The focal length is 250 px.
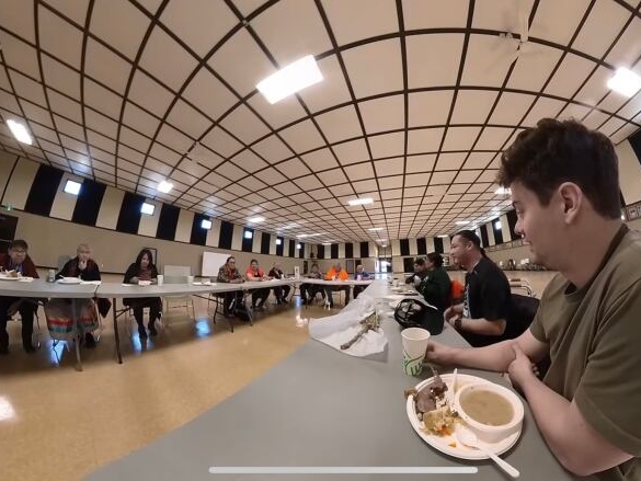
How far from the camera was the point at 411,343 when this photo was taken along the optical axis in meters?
0.84

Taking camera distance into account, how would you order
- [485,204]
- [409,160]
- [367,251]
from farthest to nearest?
[367,251] > [485,204] > [409,160]

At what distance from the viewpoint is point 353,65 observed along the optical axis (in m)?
2.70

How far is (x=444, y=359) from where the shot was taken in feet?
2.92

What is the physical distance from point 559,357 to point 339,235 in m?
11.2

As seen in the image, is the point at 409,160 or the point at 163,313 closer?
the point at 409,160

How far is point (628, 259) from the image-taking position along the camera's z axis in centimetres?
47

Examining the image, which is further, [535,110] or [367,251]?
[367,251]

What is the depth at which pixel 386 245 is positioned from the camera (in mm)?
13950

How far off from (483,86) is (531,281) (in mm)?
5163

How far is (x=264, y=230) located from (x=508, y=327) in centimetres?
1117

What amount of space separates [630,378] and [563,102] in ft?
13.5

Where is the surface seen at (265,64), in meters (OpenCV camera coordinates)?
(-0.55, -1.90, 2.79)

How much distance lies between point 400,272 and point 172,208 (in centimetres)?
1063

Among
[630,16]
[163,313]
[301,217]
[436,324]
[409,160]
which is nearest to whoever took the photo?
[436,324]

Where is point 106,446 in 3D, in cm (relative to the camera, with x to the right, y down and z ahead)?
(-118, 117, 158)

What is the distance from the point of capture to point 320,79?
9.51 feet

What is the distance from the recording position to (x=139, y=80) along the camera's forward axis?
3.26 m

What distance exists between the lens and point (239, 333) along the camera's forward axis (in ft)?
12.7

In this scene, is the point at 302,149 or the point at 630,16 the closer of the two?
the point at 630,16

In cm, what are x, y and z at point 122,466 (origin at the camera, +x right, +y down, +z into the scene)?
(-38, 44, 54)

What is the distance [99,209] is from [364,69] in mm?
7963

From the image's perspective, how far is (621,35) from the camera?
81.8 inches
